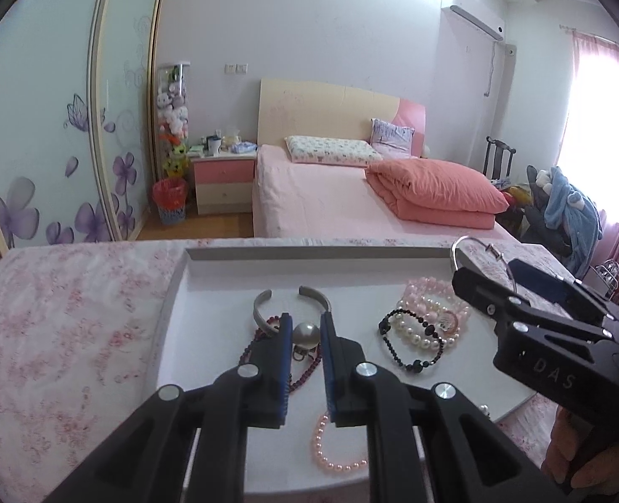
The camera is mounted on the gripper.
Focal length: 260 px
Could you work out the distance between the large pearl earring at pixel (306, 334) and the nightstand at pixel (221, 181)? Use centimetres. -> 181.4
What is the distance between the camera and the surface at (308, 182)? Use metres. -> 1.364
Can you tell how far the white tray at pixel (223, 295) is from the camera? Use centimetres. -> 23.3
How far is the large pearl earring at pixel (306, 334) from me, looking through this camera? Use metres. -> 0.119
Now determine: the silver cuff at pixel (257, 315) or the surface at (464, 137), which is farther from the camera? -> surface at (464, 137)
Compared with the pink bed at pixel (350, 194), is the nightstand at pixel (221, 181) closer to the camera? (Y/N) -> N
